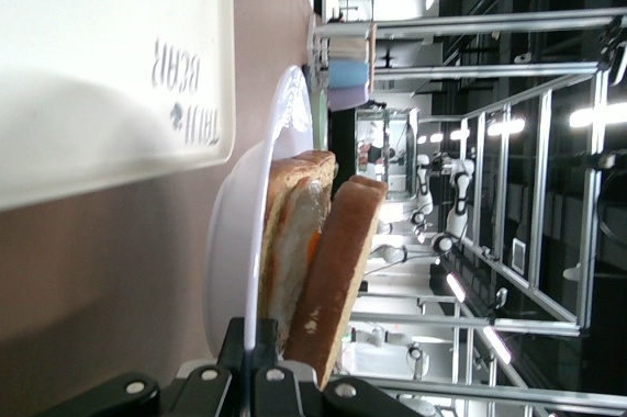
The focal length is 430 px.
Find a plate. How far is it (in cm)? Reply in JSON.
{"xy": [235, 233], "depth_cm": 16.2}
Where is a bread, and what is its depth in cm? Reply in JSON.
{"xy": [331, 290], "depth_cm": 18.0}
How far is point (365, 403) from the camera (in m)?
0.105
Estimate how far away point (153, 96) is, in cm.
26.5
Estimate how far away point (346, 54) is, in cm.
115.7
